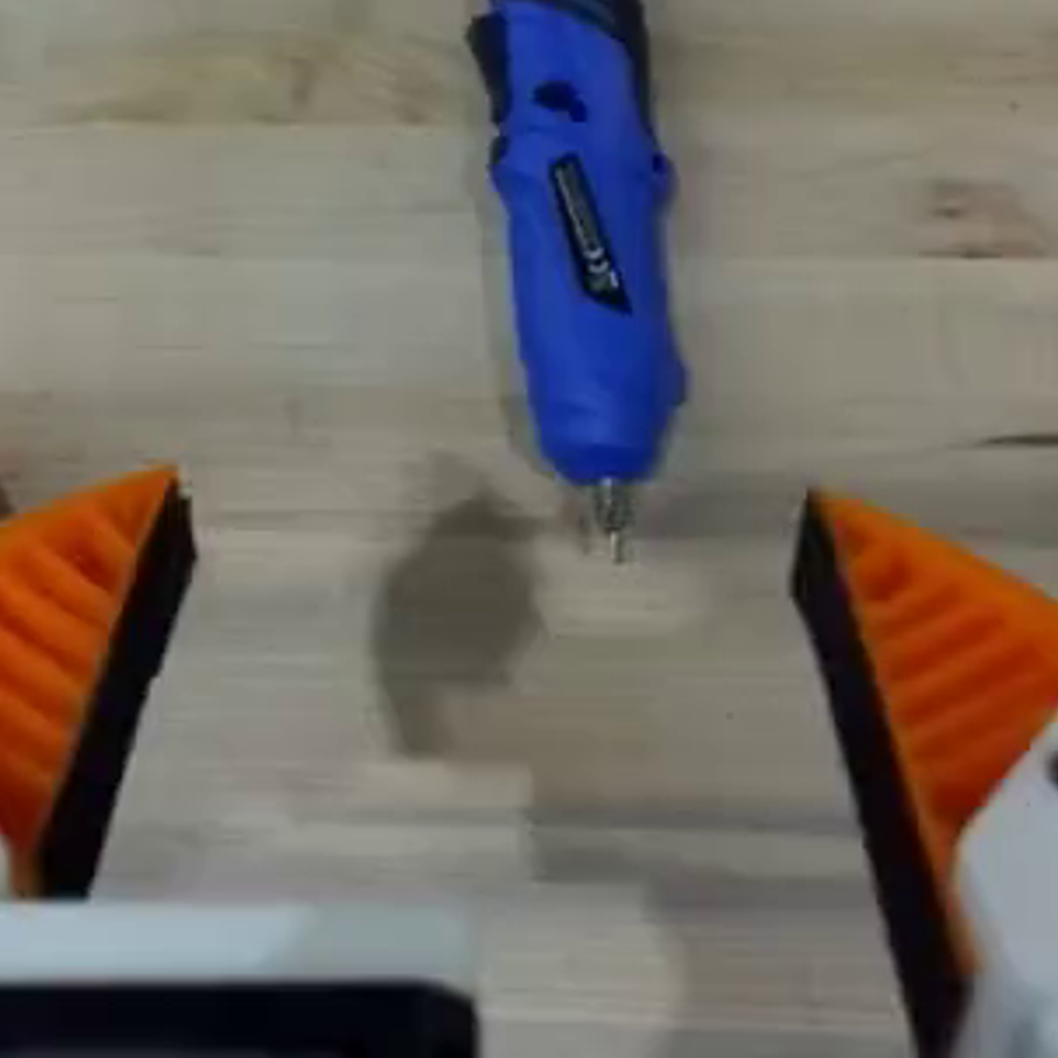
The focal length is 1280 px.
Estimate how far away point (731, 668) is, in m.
0.401
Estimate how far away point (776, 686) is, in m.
0.400
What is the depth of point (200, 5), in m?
0.445
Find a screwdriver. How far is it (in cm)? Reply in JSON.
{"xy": [567, 130], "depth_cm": 38.7}
